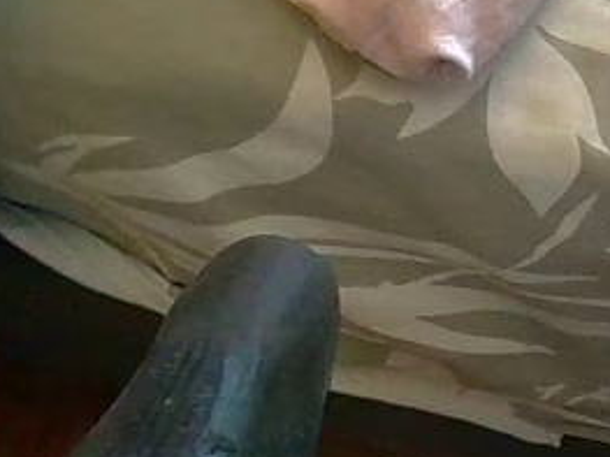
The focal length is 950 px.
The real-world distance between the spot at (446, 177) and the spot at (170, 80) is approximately 0.08 m.
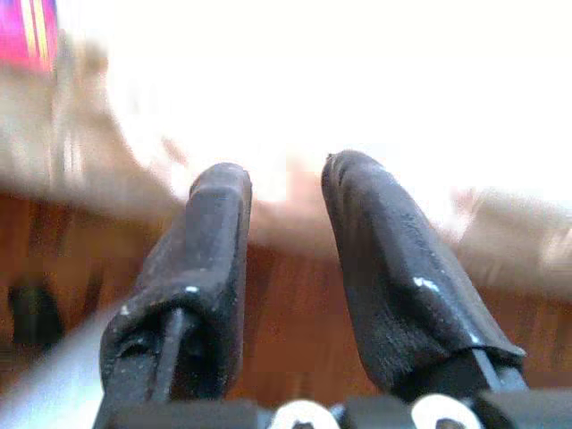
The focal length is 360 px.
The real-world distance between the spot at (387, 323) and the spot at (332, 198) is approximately 0.04 m.
